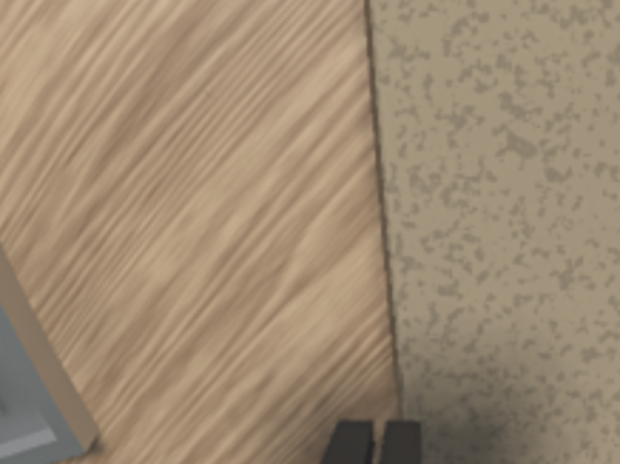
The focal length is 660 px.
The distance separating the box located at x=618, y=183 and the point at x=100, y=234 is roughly 16 centimetres.
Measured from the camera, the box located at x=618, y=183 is 13 centimetres away.
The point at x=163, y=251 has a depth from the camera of 21 centimetres.
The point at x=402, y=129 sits 13 centimetres from the camera.
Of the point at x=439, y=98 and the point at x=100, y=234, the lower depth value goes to the point at x=439, y=98.
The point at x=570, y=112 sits 13 centimetres from the camera.
